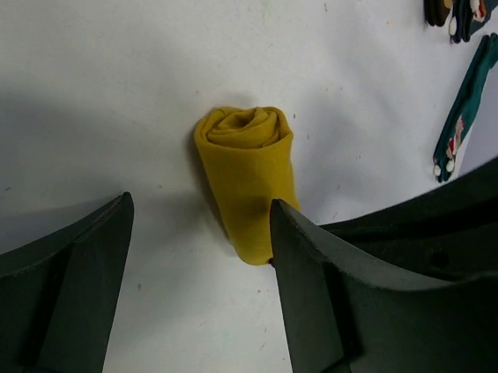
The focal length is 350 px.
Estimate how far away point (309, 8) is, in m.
0.217
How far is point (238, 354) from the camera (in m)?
0.246
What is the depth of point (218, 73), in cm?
17.5
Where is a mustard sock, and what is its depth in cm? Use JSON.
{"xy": [242, 144], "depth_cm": 15.5}
